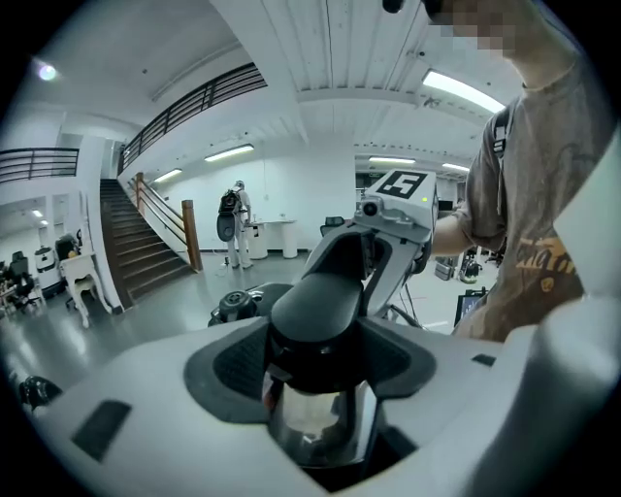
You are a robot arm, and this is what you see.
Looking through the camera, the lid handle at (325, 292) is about 11 cm away.
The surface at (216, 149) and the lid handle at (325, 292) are 409 cm apart.
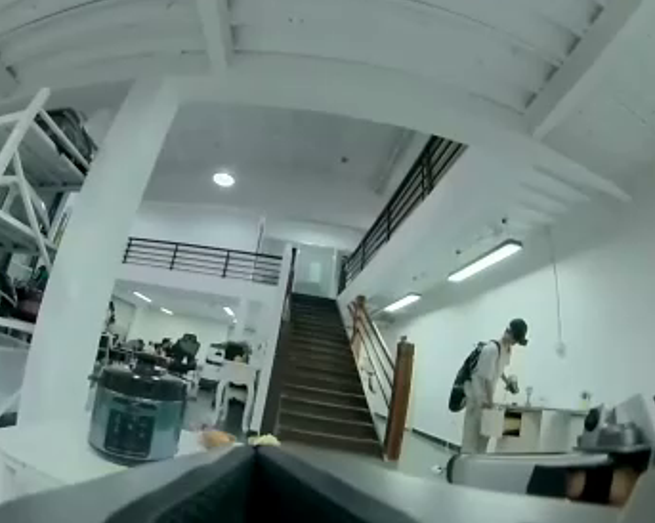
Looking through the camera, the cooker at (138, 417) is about 49 cm away.
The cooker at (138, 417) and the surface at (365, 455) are 297 cm apart.
